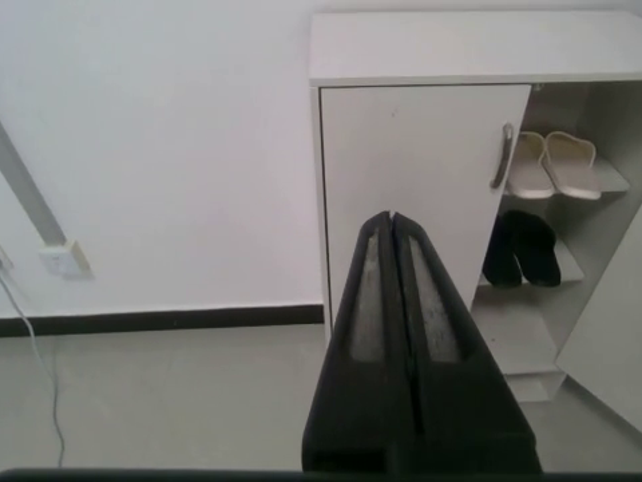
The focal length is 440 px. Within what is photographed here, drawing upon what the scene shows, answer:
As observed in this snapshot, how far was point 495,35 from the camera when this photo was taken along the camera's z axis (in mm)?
602

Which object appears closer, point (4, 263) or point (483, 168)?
point (483, 168)

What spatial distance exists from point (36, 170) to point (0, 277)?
1.185 feet

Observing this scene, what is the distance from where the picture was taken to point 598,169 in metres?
0.734

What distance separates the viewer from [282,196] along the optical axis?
3.140 ft

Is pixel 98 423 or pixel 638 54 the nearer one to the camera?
pixel 638 54

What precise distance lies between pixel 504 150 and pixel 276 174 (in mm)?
494

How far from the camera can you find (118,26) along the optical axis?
29.12 inches

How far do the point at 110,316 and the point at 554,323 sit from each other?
110.9 cm

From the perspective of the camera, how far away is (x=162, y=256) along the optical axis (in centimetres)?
107.2

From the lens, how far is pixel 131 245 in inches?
41.26

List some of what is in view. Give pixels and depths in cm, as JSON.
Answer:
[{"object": "closed door", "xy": [417, 188], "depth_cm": 59.4}]

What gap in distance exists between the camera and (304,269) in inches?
43.54

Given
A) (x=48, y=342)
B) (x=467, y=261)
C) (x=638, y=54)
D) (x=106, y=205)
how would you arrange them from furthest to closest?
(x=48, y=342)
(x=106, y=205)
(x=467, y=261)
(x=638, y=54)

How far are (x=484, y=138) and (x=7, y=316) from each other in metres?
1.263

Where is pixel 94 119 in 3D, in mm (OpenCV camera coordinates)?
(-415, -223, 846)

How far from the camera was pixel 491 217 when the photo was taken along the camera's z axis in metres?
0.636

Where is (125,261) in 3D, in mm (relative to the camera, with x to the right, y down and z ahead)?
(-461, 49, 1081)
